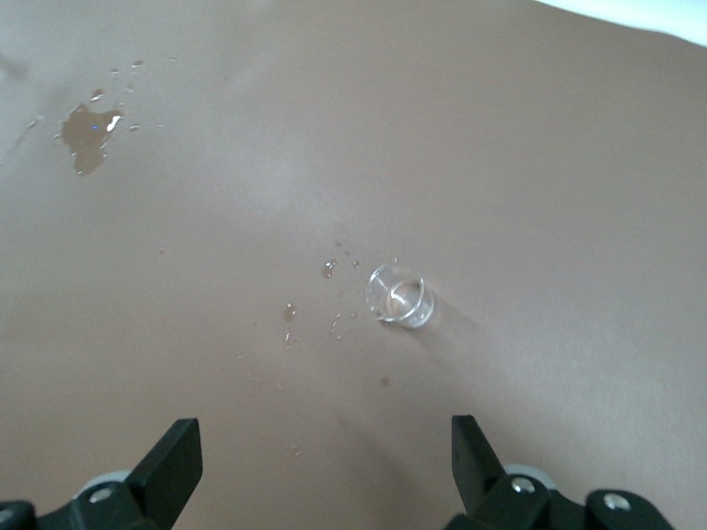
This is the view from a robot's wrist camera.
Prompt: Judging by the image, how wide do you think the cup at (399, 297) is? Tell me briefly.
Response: The width across the cup at (399, 297) works out to 7 cm.

